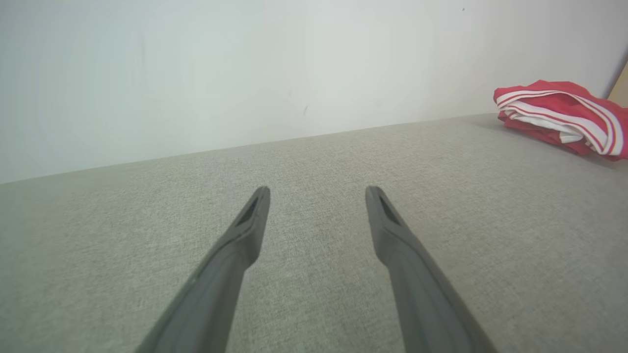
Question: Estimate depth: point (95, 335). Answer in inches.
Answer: roughly 5 inches

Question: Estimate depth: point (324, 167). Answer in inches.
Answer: roughly 10 inches

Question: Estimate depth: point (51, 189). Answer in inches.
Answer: roughly 10 inches

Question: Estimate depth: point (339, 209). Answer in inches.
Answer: roughly 8 inches

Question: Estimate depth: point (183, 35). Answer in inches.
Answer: roughly 16 inches

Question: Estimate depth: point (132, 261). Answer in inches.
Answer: roughly 6 inches

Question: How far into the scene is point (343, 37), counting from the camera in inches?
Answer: roughly 19 inches

